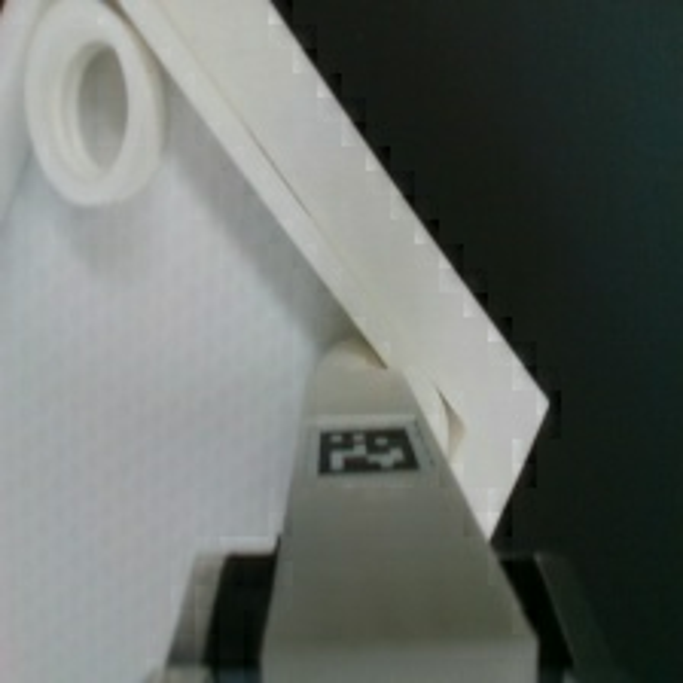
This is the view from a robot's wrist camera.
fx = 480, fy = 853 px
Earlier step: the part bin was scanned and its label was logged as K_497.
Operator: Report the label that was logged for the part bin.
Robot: K_497
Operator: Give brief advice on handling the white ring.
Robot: Grip it gently by its rim.
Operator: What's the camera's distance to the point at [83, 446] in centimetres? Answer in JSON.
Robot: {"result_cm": 17.9}
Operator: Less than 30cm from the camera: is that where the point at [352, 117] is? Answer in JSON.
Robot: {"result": true}
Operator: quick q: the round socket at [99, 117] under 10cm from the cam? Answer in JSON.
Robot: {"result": false}
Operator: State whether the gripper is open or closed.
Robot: Closed around a part.
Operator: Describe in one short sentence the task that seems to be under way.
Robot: The robot seems to be positioning a pale tagged part against a white corner piece, perhaps for assembly.
